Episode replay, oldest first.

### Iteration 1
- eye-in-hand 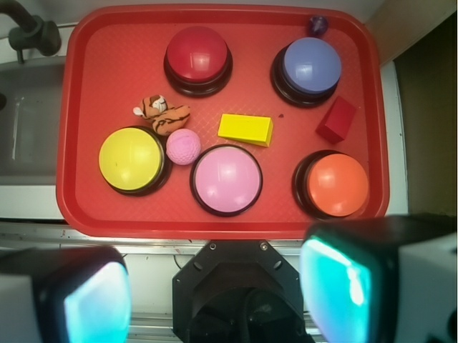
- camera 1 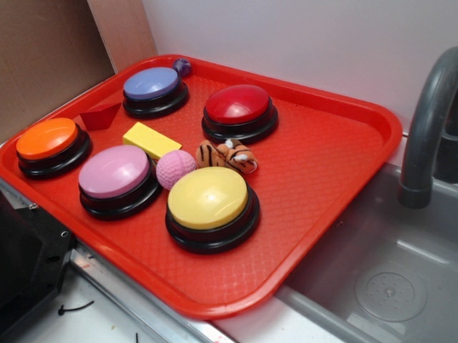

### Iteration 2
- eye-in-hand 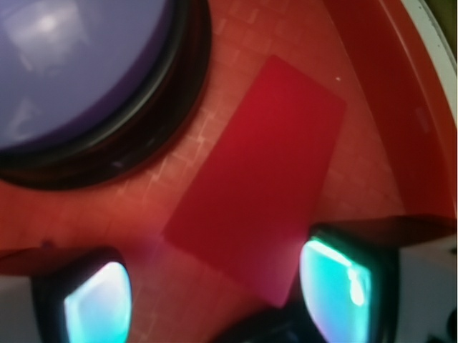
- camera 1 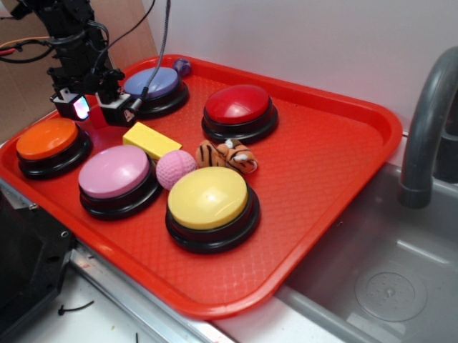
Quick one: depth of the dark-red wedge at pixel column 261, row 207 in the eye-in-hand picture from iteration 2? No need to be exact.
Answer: 0.07m
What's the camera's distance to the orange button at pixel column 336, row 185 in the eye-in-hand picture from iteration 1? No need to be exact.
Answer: 0.26m
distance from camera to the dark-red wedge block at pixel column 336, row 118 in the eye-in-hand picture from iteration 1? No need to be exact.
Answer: 0.28m
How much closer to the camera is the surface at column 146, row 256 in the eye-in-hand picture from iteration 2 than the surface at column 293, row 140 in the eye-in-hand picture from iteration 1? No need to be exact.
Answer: 0.23m
